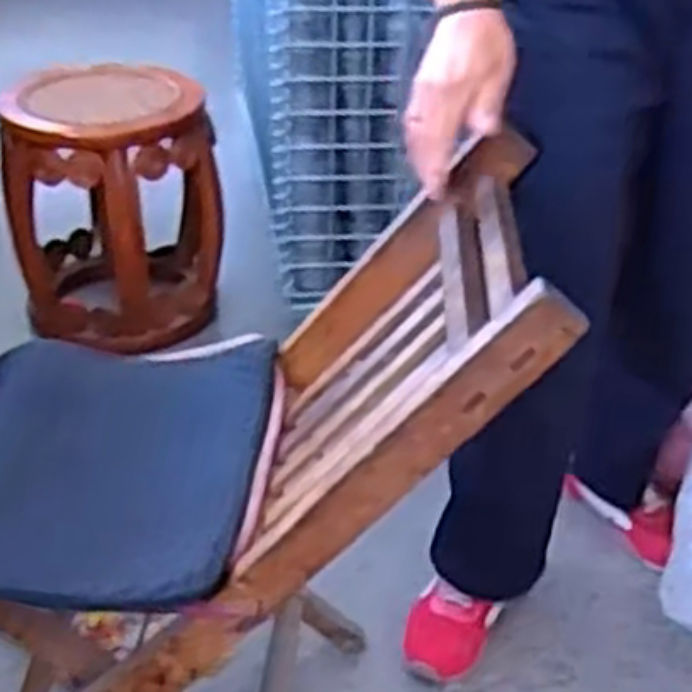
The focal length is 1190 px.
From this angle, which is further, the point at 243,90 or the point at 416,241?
the point at 243,90

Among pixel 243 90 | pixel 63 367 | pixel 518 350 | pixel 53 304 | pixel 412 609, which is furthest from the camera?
pixel 243 90

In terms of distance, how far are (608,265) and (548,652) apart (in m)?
0.479

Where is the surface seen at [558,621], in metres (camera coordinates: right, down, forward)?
(0.251, 0.325, 1.389)

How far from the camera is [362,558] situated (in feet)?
4.625

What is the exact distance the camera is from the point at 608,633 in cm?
137.9

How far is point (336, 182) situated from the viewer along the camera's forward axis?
5.645ft

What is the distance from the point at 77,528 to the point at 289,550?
19.1 centimetres

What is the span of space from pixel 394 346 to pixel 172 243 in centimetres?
106.4

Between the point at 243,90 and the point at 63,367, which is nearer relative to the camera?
the point at 63,367

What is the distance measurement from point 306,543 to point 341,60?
89.7 centimetres

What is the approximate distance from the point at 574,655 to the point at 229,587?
1.836 ft

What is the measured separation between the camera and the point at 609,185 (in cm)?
109.5

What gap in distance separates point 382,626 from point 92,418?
0.437 metres

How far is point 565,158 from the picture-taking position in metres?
1.077

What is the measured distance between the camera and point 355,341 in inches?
44.09

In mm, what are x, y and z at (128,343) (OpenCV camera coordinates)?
(-341, -4, 1879)

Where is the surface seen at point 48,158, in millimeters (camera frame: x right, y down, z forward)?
(-424, -267, 1720)

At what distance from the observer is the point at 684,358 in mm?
1278

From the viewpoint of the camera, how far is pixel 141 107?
1.766 metres

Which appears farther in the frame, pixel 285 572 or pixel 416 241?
pixel 416 241

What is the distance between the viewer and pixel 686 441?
1.380 meters

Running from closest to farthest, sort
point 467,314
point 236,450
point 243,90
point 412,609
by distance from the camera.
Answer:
point 467,314, point 236,450, point 412,609, point 243,90
